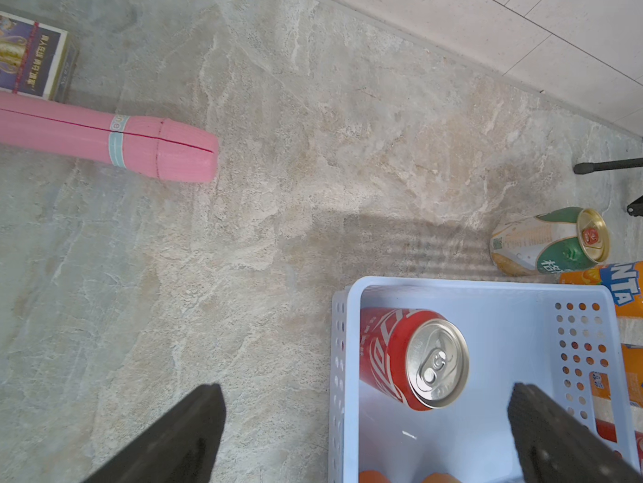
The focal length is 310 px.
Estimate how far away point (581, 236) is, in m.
0.30
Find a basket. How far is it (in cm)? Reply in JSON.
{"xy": [512, 319], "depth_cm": 39.2}
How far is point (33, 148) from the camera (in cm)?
21.4
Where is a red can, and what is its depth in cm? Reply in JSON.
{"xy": [413, 346], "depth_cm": 20.6}
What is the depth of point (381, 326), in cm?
23.3
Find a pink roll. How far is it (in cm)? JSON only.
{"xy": [162, 149], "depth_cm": 22.7}
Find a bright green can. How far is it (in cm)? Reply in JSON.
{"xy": [555, 242], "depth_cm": 31.8}
